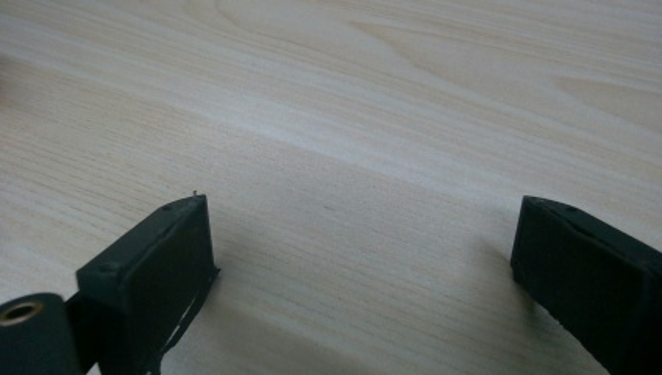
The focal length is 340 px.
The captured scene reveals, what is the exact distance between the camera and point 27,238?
10.5 cm

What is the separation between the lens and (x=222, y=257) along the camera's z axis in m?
0.10

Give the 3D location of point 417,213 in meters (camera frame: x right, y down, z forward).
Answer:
(0.028, 0.008, 0.108)

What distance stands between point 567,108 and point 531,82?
0.66 inches

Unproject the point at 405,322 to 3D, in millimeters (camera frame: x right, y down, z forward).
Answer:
(21, 37, 93)

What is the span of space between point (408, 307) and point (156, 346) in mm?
63

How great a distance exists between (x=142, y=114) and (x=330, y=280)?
0.09 metres

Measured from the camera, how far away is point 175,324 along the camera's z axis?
7.0 centimetres

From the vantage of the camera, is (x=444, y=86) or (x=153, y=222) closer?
(x=153, y=222)

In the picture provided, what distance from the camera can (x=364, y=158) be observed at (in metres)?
0.12

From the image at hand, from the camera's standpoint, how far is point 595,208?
109 mm

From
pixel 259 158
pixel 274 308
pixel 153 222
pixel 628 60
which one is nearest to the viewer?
pixel 153 222

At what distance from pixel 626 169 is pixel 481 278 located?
0.224 ft

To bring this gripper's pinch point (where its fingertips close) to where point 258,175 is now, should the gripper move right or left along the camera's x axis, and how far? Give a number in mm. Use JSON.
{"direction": "left", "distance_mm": 33}

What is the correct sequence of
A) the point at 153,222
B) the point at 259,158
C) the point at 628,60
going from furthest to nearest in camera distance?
the point at 628,60 → the point at 259,158 → the point at 153,222

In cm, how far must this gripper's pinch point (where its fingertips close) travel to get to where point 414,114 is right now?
4.3

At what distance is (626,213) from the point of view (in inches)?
4.24

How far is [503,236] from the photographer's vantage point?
104 millimetres

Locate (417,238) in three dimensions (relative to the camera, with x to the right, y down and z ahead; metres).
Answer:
(0.027, 0.016, 0.105)

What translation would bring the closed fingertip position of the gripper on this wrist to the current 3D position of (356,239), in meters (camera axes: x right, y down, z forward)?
(-0.001, 0.010, -0.008)

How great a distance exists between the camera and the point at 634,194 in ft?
0.36

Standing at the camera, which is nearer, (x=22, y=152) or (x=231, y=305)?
(x=231, y=305)

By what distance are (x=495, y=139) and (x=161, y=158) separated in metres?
0.12

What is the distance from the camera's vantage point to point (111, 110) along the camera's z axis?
0.13 metres

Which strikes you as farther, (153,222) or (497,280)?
(497,280)

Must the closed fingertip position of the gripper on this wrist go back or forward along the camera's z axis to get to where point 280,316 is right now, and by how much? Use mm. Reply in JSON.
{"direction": "back", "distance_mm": 18}

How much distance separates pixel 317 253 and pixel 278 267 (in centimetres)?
1.2
